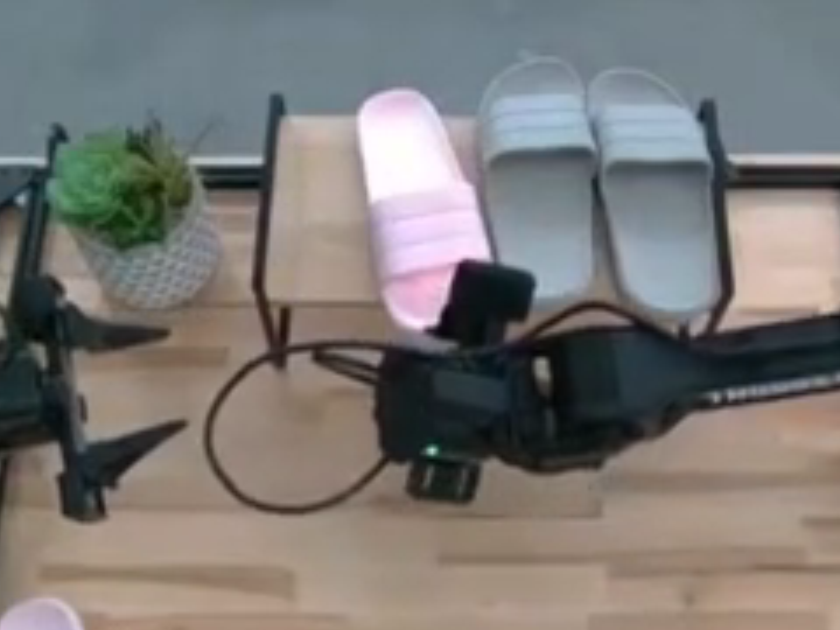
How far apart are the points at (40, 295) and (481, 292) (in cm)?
32.9
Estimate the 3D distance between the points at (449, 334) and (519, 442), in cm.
16.0
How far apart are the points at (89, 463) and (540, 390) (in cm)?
33.4
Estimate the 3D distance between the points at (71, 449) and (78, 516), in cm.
5.2
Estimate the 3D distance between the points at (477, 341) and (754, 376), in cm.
22.7
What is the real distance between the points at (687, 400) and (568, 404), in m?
0.072
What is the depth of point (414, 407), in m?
0.703
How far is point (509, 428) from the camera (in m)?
0.702
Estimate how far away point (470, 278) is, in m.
0.811
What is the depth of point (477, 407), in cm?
69.4
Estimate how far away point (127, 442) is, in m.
0.826
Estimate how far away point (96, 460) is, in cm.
80.8
